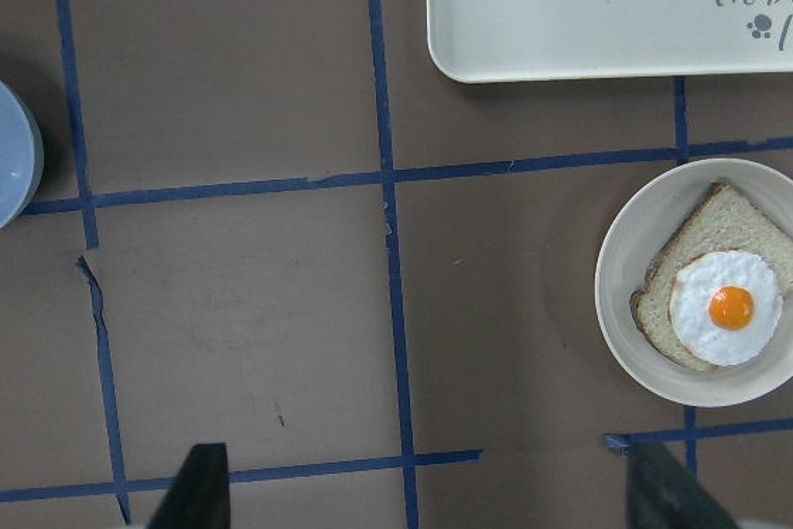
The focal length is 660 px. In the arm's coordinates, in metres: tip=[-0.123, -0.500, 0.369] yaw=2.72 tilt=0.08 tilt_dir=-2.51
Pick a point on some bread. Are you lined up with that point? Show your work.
Bread: pixel (724, 222)
Where the gripper would land: (373, 274)
Offset right in the image ≈ 0.276 m
Offset up in the image ≈ 0.037 m
Image right, in the arm's axes = (cos(yaw), sin(yaw)) = (cos(2.72), sin(2.72)) = (-0.912, 0.409)
Image up, in the arm's axes = (-sin(yaw), cos(yaw)) = (-0.409, -0.912)
Move = offset right × image right + offset up × image up = 0.276 × (-0.912, 0.409) + 0.037 × (-0.409, -0.912) = (-0.267, 0.079) m
Goal = tip + move = (-0.123, -0.500) + (-0.267, 0.079) = (-0.390, -0.421) m
Distance to move = √((-0.267)² + 0.079²) = 0.278 m
Lined up (within 0.02 m)? 0.278 ≥ 0.02, so no
